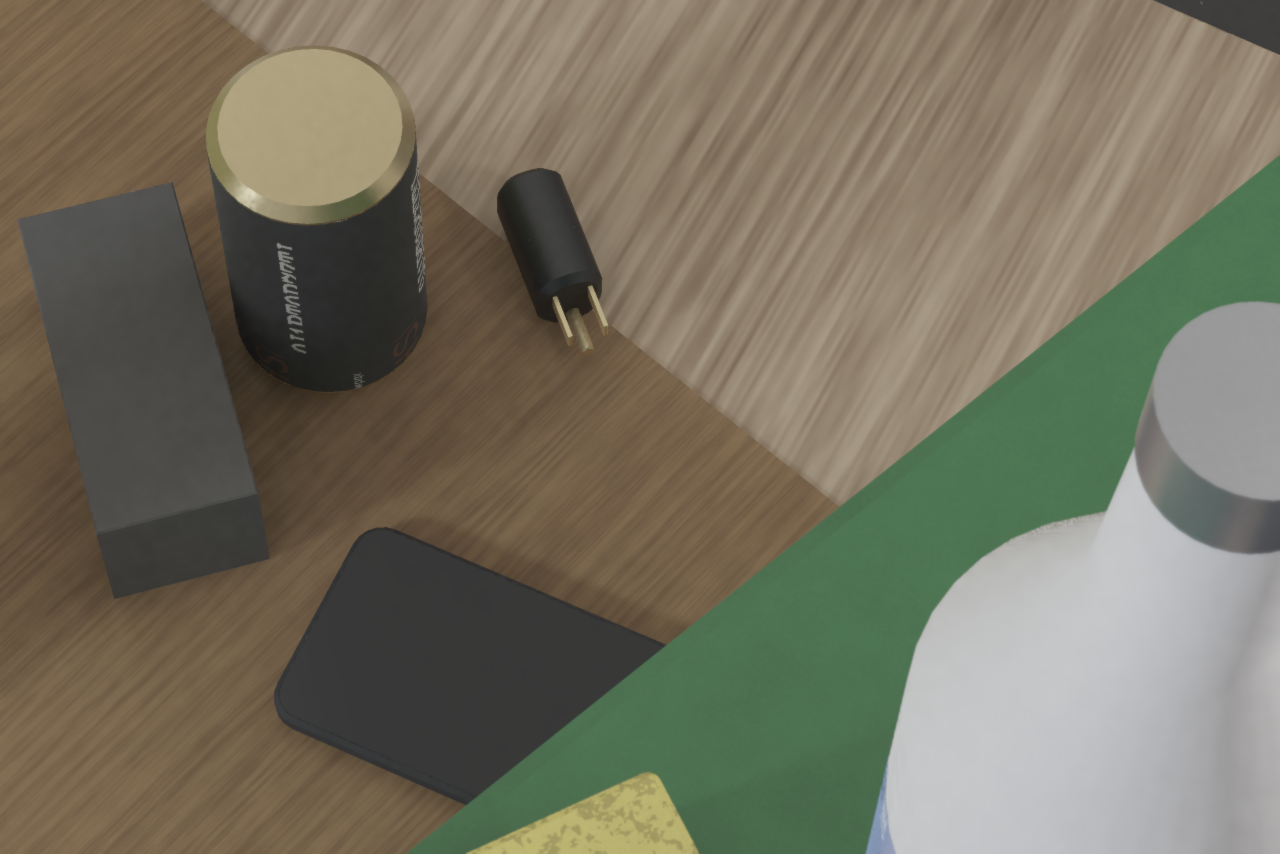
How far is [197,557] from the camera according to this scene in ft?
3.716

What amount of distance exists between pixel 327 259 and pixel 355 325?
47mm

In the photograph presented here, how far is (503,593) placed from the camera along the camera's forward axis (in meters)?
1.137

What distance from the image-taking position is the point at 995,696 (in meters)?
0.539

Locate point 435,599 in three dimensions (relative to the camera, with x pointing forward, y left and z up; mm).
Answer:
(1136, 67, -57)

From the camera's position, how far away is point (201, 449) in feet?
3.644

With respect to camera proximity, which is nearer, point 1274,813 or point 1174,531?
point 1174,531

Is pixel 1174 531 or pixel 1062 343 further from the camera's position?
pixel 1062 343

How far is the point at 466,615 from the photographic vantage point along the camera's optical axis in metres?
1.133

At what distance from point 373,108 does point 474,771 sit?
0.214 metres

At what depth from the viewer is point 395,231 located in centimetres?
110.3

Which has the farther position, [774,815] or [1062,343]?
[1062,343]

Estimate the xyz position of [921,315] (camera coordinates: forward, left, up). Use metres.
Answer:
(1.199, -0.098, 0.039)

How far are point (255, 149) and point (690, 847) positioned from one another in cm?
42.2

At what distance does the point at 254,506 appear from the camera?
111.2 centimetres

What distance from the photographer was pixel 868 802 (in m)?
0.756
